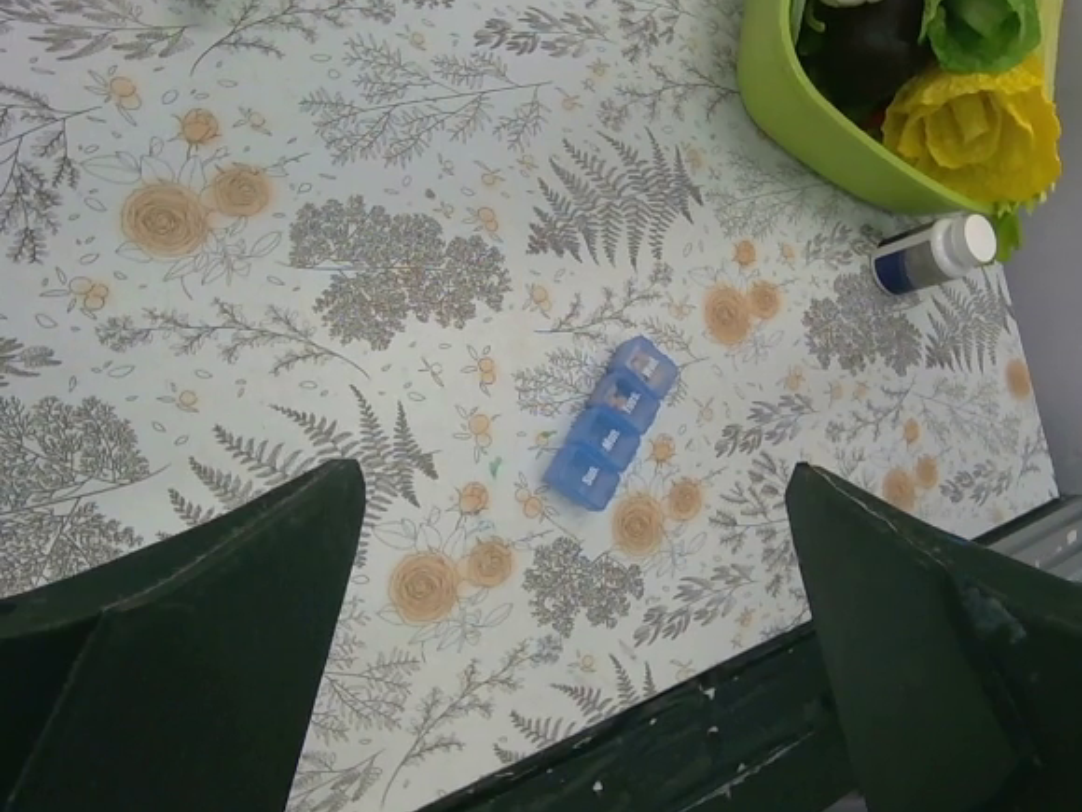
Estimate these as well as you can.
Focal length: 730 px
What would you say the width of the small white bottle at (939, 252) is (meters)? Something like 0.046 meters.
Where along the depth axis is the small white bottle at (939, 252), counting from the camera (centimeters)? About 57.4 centimeters from the camera.
